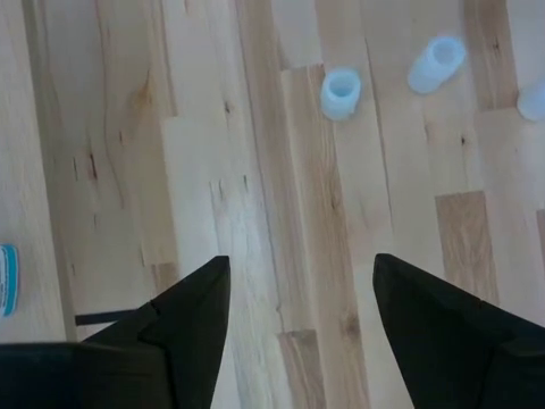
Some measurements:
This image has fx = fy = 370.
Q1. Is the surface at (190, 311) or is the surface at (241, 257) the farther one from the camera?
A1. the surface at (241, 257)

Q2. I want to know how far the surface at (469, 160) is from the camera. Use m.
A2. 0.356 m

Q3. Checking: how far is the surface at (190, 311) from the surface at (117, 90)? Use m.
A3. 0.383 m

